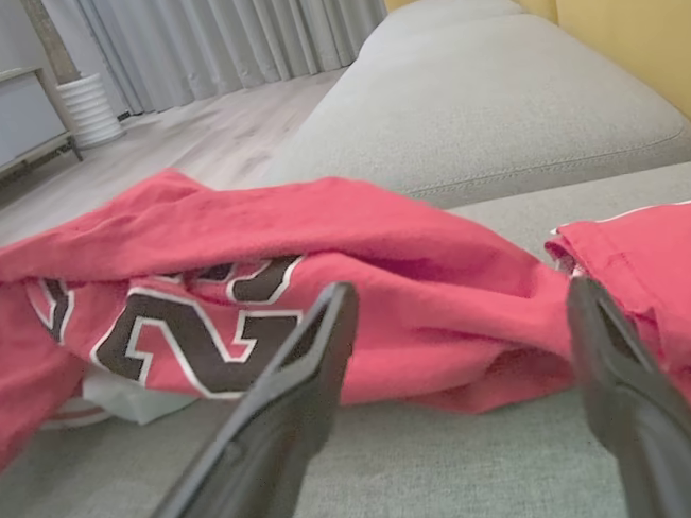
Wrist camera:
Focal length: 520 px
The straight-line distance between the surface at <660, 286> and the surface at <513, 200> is two hundred seven millimetres.
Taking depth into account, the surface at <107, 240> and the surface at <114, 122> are three thousand three hundred forty-two millimetres apart.
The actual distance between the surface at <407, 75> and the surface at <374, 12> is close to two thousand seven hundred fifty-seven millimetres.
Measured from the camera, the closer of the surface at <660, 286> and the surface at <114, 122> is the surface at <660, 286>.
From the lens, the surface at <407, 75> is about eight hundred eighty-nine millimetres away.
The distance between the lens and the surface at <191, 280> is two hundred forty-two millimetres.
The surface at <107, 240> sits two hundred forty-three millimetres from the camera.
